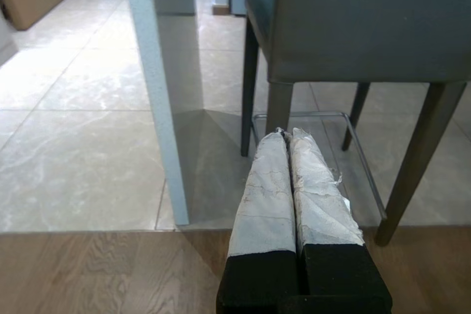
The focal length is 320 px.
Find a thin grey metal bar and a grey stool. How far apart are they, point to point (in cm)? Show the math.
Thin grey metal bar: at (321, 114), depth ≈ 120.2 cm
Grey stool: at (362, 30), depth ≈ 49.7 cm
Gap across the image ≈ 8.4 cm
Depth gap = 120.2 − 49.7 = 70.5 cm
Straight-line distance = √(gap across the image² + depth gap²) = √(8.4² + 70.5²) = 71.0 cm
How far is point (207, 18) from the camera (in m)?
2.140
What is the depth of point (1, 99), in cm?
137.9
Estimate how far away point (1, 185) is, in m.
1.037
